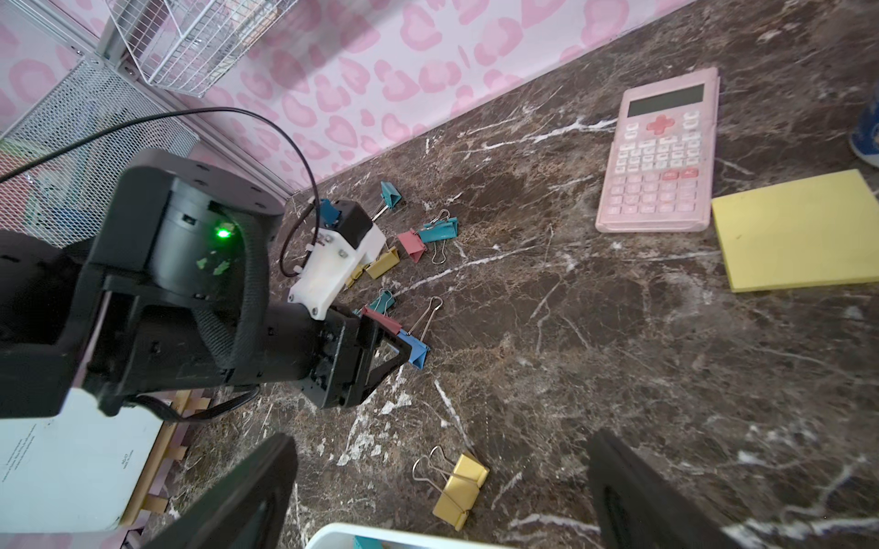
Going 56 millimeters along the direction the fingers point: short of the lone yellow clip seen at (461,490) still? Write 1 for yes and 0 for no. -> 1
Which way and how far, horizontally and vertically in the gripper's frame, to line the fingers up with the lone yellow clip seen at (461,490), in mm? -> In the gripper's frame, pointing the fingers straight at the lone yellow clip seen at (461,490) calls for a shift of 20 millimeters right and 180 millimeters down.
